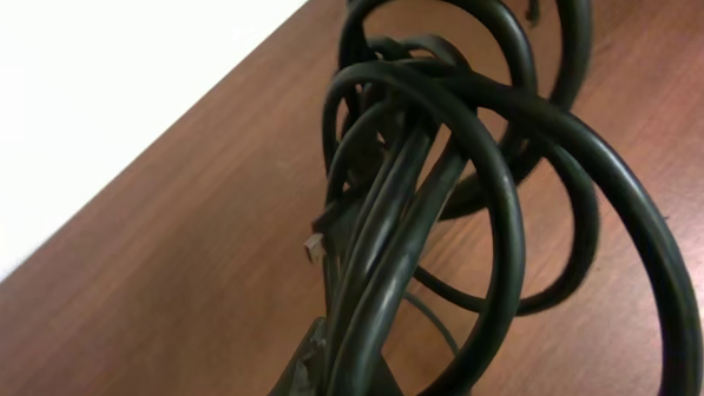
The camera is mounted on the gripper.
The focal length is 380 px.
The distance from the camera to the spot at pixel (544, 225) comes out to 35.4 centimetres.
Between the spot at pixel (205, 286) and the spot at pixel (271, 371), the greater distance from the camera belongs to the spot at pixel (205, 286).
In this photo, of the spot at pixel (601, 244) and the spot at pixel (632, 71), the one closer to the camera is the spot at pixel (601, 244).
